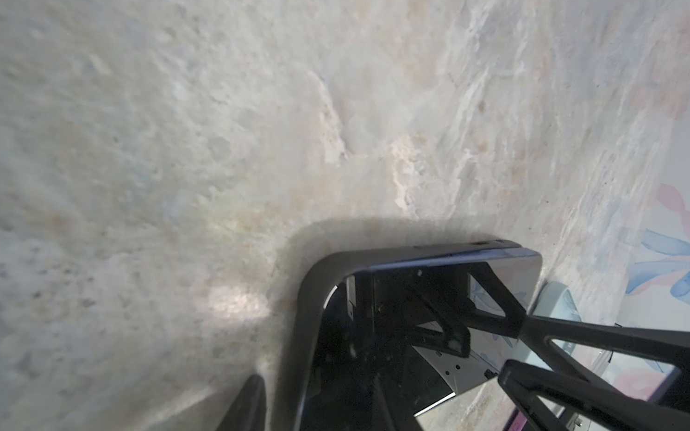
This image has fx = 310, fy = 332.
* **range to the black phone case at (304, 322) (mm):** 93
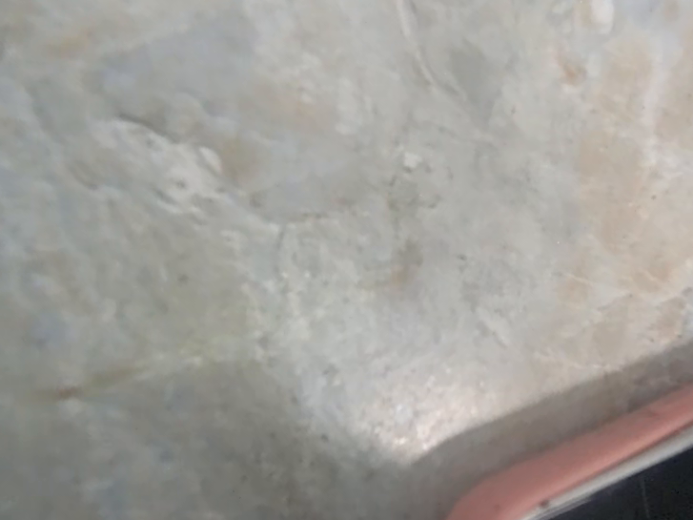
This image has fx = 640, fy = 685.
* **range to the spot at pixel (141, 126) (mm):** 79
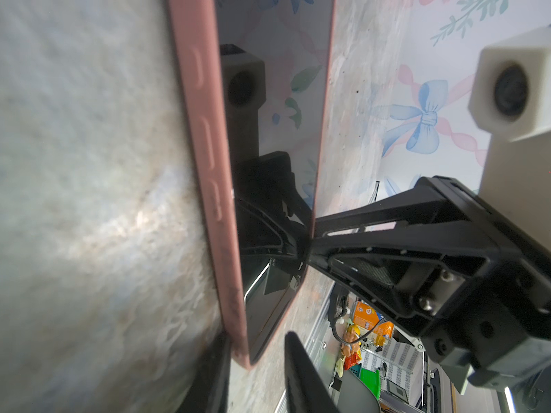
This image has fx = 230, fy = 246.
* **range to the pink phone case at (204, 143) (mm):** 56
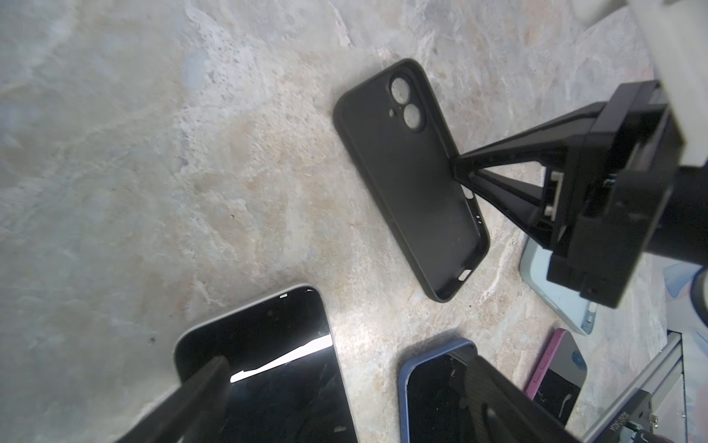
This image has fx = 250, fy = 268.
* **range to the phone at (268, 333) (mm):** 122
